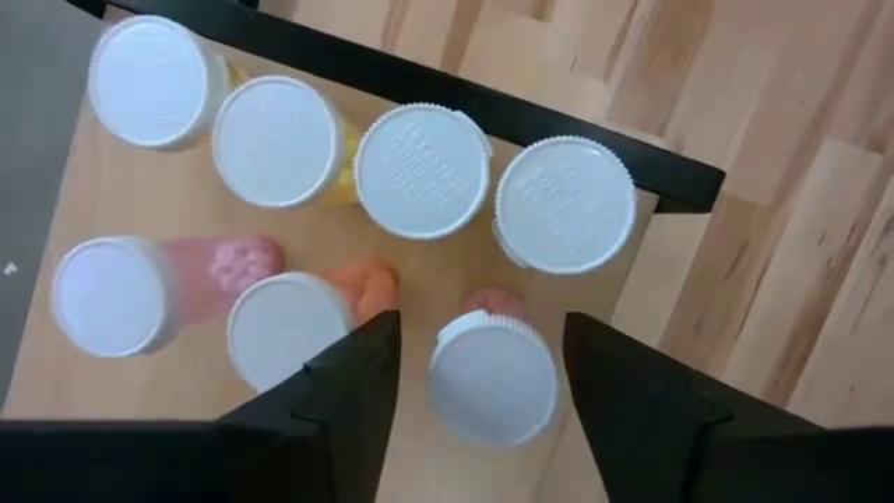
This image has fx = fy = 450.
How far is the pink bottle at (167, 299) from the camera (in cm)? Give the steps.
Actual span ≈ 2.4 cm
Opposite edges: (167, 240), (168, 342)
Span in pixels = √((168 - 167)² + (342 - 240)²) = 102 px
Distance from the camera = focal length · actual span / span in pixels = 450 · 2.4 / 102 = 10.6 cm
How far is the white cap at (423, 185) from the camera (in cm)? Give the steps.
Actual span ≈ 2.6 cm
Opposite edges: (423, 104), (423, 238)
Span in pixels = 238 - 104 = 134 px
Distance from the camera = focal length · actual span / span in pixels = 450 · 2.6 / 134 = 8.7 cm
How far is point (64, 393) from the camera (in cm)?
16.9
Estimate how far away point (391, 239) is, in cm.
15.2
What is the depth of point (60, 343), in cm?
16.7
